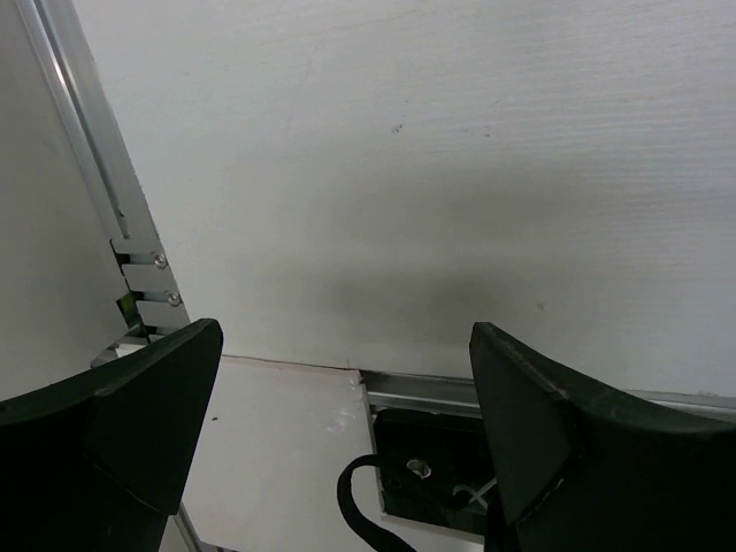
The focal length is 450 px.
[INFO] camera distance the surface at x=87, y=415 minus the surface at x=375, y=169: -12.5 cm
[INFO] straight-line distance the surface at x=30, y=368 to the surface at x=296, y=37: 27.5 cm
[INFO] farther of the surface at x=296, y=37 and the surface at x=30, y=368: The surface at x=30, y=368
